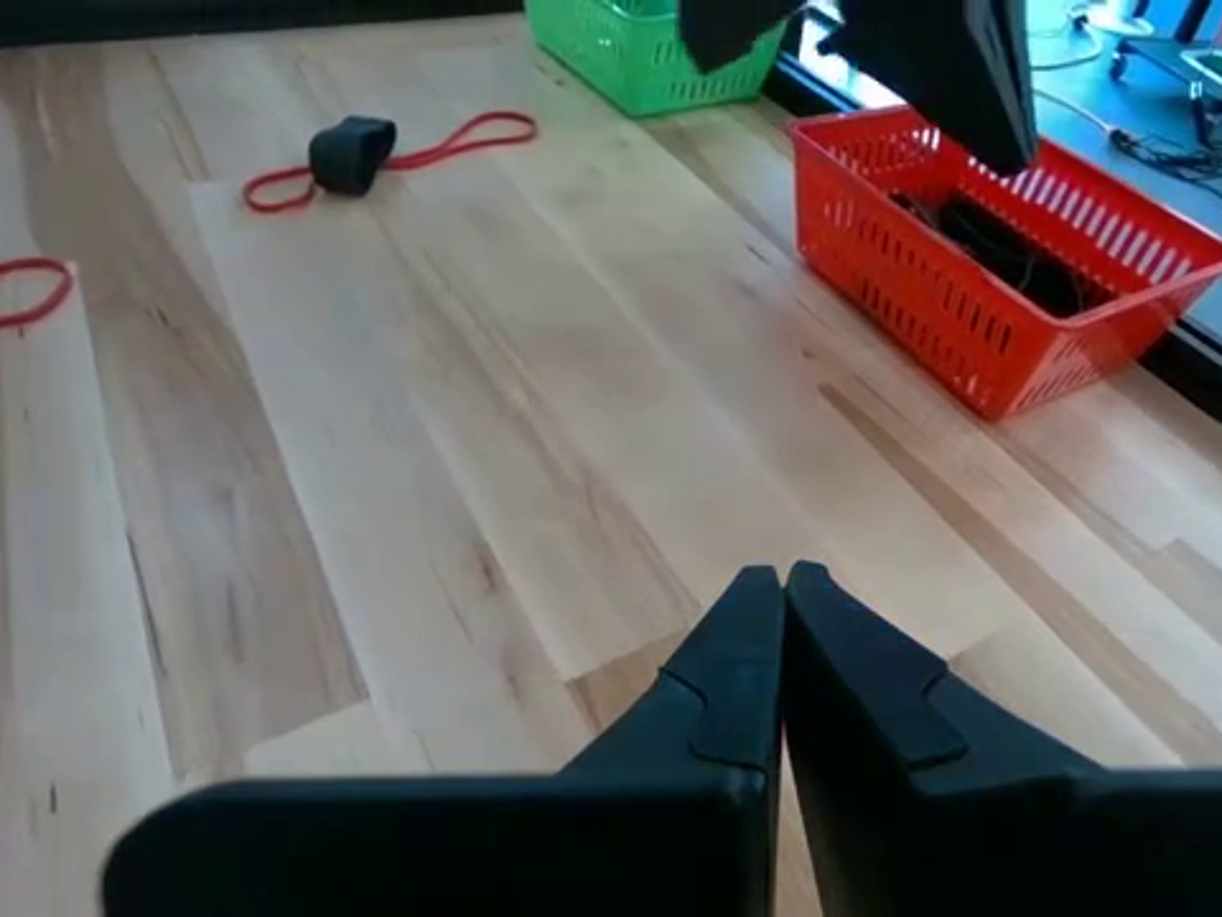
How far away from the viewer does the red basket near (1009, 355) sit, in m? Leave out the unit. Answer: 0.282
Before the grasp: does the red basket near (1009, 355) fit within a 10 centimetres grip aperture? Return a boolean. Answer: False
